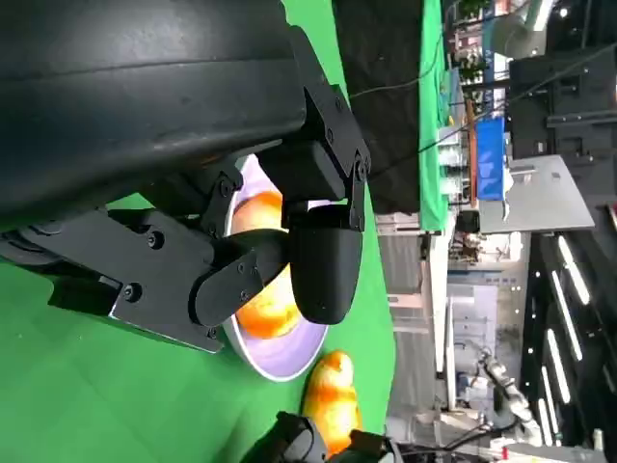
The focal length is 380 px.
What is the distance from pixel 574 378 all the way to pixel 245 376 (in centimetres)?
586.5

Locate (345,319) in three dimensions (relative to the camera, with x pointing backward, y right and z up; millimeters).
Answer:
(-506, 42, -116)

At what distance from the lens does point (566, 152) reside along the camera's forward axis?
2.258 metres

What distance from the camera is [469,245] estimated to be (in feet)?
17.545

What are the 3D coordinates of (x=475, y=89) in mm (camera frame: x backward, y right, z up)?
(-2374, 1019, 909)

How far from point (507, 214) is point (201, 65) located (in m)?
1.413

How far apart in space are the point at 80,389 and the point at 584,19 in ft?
19.509

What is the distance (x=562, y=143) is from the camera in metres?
2.266

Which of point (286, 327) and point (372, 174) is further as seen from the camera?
point (372, 174)

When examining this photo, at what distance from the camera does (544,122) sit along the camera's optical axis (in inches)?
92.26

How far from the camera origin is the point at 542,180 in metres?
1.570

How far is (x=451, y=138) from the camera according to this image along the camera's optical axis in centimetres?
104.9

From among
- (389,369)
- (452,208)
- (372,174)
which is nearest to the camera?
(389,369)

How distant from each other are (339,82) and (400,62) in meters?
0.493

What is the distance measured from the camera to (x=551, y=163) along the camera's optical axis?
1674 millimetres

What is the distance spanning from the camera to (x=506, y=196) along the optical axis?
1.527 m

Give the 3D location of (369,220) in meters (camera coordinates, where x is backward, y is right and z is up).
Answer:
(-0.656, 0.096, 0.022)

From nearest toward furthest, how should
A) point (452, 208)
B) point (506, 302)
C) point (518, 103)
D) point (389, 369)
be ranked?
1. point (389, 369)
2. point (452, 208)
3. point (518, 103)
4. point (506, 302)

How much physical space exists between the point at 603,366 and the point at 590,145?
3.733 metres

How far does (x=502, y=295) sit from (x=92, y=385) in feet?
18.702

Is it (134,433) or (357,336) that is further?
(357,336)

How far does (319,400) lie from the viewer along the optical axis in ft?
1.178

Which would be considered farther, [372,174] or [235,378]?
[372,174]
